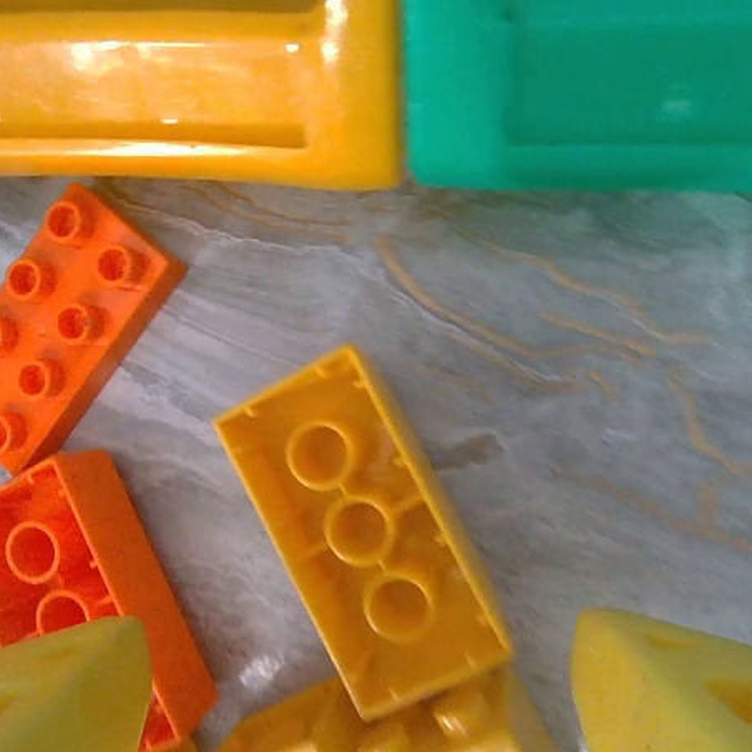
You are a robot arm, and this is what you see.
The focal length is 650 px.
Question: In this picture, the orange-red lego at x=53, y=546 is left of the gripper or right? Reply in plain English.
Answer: The orange-red lego at x=53, y=546 is positioned to the gripper's left.

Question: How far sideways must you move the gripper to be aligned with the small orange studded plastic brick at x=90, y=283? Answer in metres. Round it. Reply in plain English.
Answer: The left/right displacement of the small orange studded plastic brick at x=90, y=283 relative to the tool tip is 0.06 m to the left.

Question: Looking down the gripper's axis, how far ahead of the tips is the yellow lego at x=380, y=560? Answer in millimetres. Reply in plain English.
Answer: Ignoring sideways offset, the yellow lego at x=380, y=560 is ahead of the fingertips along the approach axis by 28 mm.

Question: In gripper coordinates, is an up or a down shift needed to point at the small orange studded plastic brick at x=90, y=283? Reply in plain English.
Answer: For pointing at the small orange studded plastic brick at x=90, y=283, the required vertical shift in gripper coordinates is up.

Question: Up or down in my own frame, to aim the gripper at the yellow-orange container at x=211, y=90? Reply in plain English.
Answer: To aim directly at the yellow-orange container at x=211, y=90, the end effector must shift, in its own frame, up.

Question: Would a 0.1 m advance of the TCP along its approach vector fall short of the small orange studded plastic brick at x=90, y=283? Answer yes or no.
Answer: No

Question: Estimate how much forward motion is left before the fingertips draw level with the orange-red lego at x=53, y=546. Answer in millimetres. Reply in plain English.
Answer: The remaining forward travel before the fingers are even with the orange-red lego at x=53, y=546 is 45 mm.

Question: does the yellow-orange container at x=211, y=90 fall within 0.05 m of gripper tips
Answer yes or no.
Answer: No

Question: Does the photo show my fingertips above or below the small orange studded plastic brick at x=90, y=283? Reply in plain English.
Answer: The fingertips appear below the small orange studded plastic brick at x=90, y=283 in the photo.

